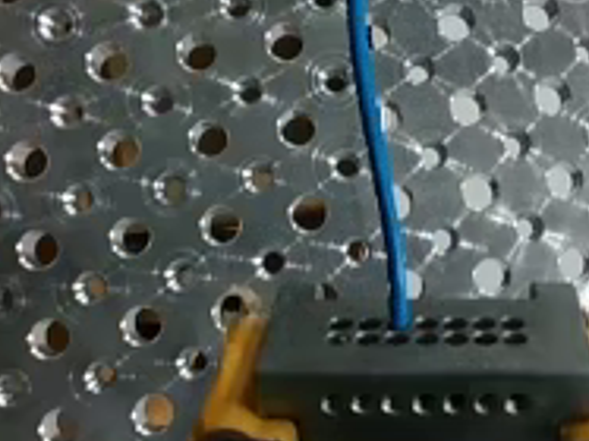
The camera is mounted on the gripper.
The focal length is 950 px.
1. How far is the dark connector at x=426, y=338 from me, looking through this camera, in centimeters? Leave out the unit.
11.3
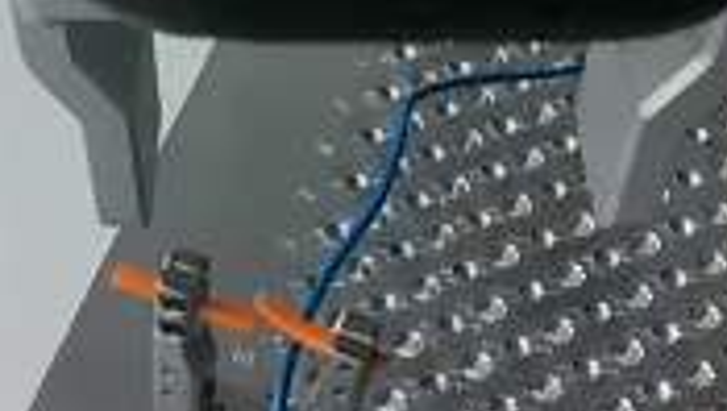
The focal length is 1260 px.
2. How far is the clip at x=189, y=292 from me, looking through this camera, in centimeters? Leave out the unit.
17.6
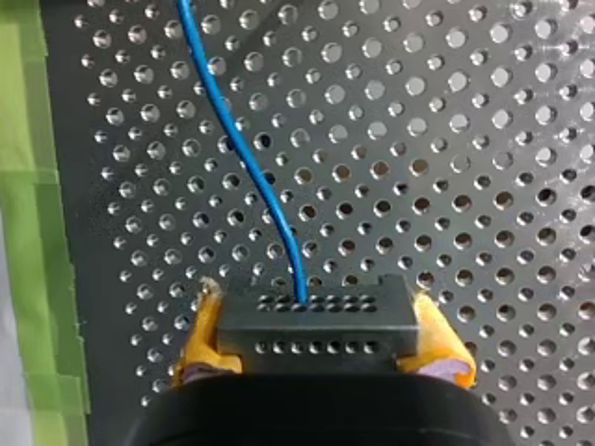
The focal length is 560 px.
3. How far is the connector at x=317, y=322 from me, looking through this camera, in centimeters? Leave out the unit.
12.0
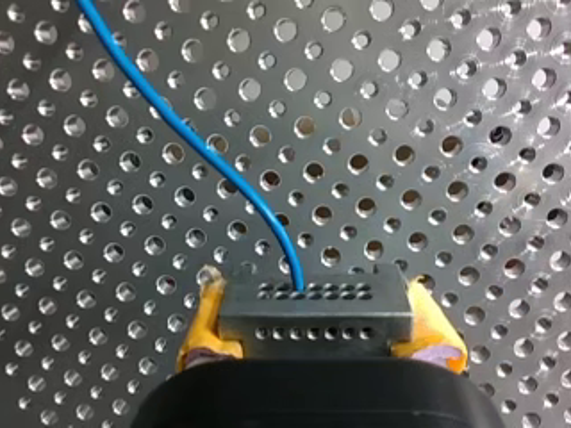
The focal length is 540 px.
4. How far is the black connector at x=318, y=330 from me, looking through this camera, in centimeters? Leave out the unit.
11.7
